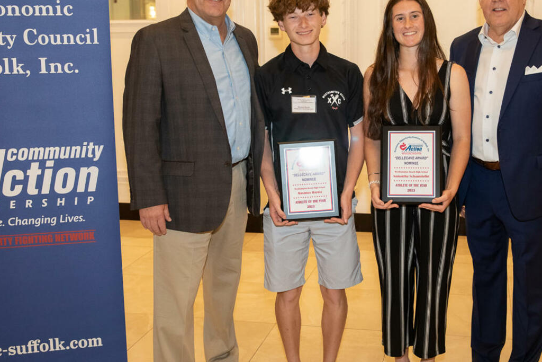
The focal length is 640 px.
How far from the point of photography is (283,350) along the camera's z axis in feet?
12.0

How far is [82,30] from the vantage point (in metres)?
2.85

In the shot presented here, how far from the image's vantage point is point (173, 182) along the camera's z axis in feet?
9.17

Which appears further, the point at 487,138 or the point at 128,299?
the point at 128,299

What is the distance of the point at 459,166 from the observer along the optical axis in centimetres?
272

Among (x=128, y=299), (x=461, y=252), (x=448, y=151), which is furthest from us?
(x=461, y=252)

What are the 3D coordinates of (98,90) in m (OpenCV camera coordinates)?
(-0.77, -0.41, 2.91)

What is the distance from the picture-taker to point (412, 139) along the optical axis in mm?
2667

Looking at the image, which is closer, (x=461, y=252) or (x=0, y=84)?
(x=0, y=84)

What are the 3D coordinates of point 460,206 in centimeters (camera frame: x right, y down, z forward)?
(88, 12, 294)

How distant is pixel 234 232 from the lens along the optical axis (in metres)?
3.10

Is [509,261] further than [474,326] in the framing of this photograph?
Yes

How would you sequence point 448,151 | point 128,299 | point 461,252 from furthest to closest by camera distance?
point 461,252, point 128,299, point 448,151

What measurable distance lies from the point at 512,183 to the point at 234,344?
5.27 feet

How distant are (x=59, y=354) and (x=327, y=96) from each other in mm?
1720

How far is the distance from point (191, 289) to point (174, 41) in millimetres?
1088

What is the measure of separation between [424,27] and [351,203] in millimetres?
820

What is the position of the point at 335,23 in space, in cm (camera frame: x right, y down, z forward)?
(58, -140, 567)

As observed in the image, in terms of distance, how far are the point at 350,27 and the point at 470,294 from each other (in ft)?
8.42

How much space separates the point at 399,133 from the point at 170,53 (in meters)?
1.02

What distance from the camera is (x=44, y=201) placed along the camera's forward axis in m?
2.93

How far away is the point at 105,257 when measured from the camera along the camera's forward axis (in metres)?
3.03

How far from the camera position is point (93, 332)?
3.09 meters
